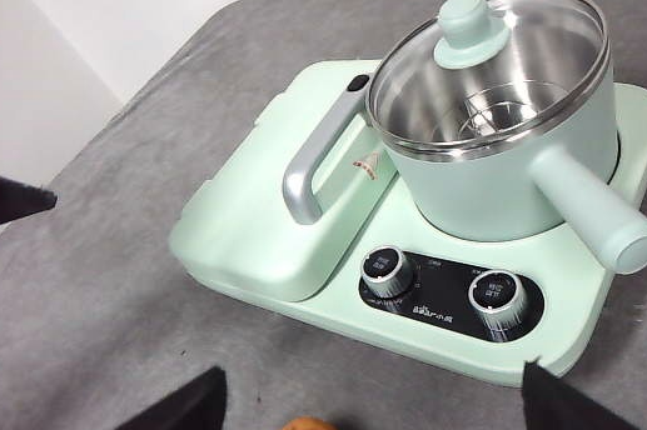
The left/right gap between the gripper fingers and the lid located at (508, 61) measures 9 centimeters to the right.
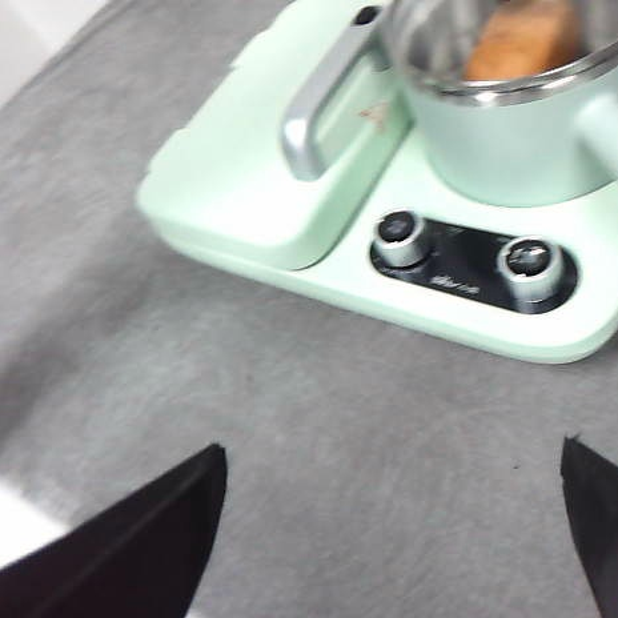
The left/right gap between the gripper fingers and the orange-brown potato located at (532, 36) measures 7 centimeters to the right.
